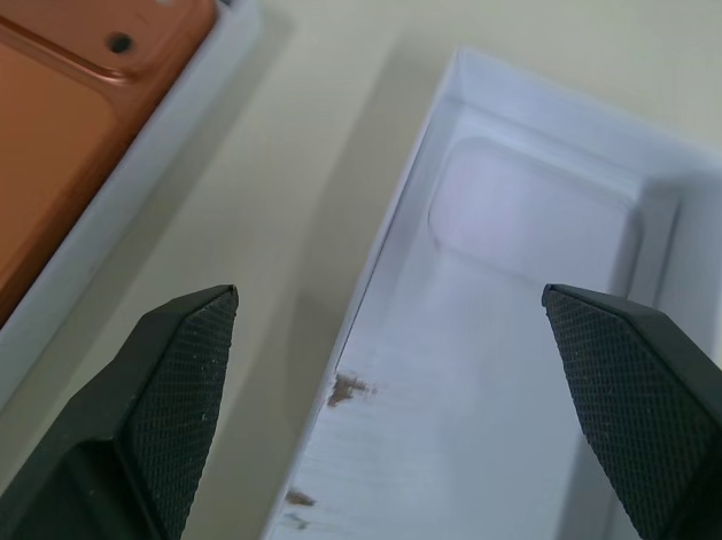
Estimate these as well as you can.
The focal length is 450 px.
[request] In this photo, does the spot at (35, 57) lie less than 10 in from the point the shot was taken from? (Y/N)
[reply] Y
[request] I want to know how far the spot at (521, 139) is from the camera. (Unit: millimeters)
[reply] It's roughly 176 mm from the lens.
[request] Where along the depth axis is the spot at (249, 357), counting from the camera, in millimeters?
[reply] The camera is 145 mm from the spot at (249, 357).
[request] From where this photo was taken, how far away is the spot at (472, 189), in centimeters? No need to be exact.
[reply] It's 17 cm away.
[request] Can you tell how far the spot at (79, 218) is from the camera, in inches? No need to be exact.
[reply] I'd estimate 5 in.
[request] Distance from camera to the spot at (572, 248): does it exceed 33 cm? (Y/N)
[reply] N
